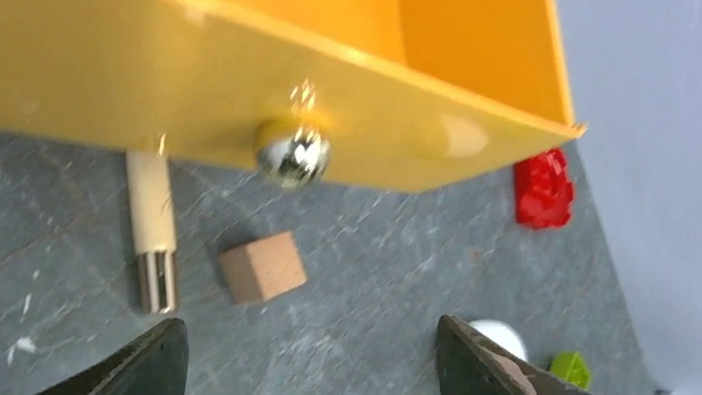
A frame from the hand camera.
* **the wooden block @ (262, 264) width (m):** 0.040
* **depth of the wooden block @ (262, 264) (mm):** 277
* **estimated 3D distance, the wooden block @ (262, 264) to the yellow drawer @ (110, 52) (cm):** 16.9
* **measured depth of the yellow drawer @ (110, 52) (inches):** 4.5
